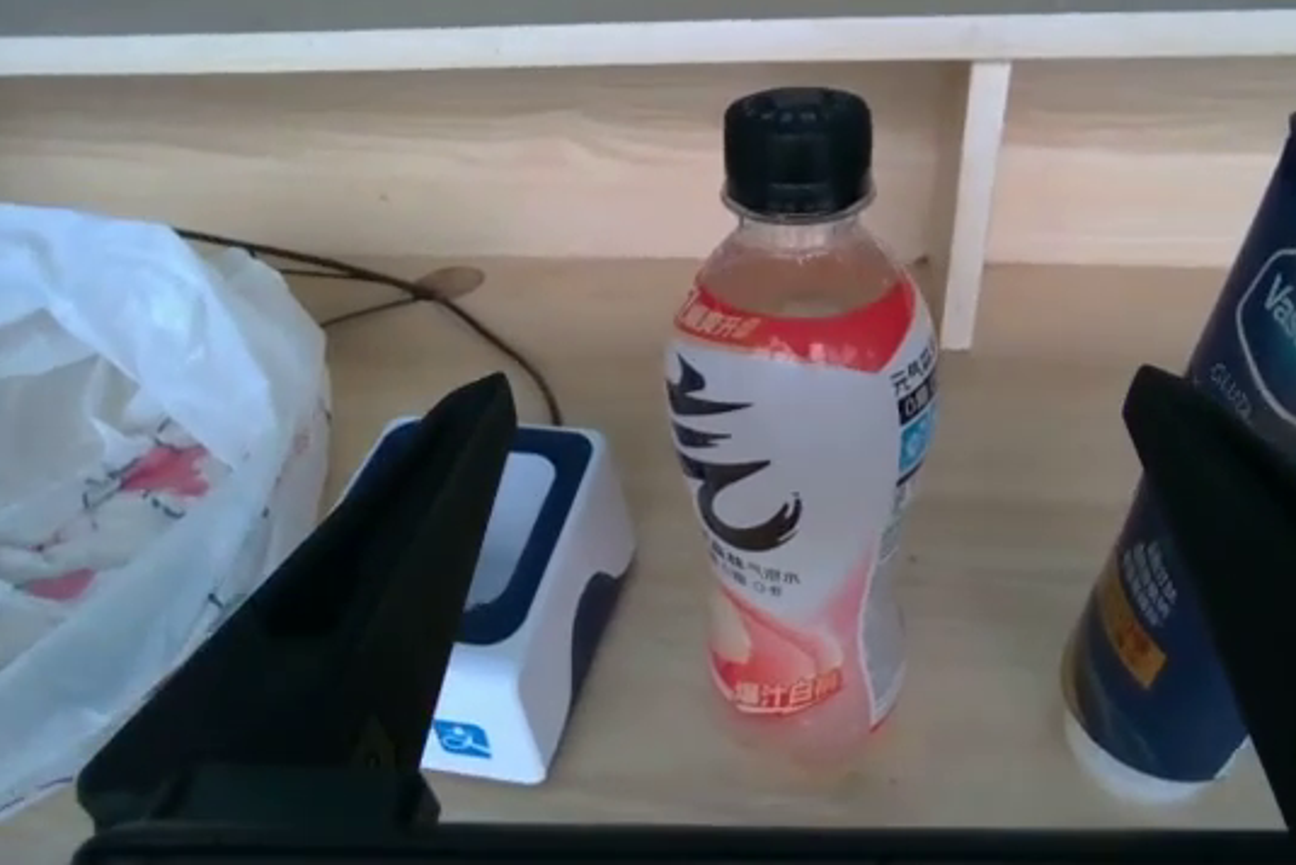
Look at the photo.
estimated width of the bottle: 6.0 centimetres
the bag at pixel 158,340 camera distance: 40.6 centimetres
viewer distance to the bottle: 16.3 centimetres
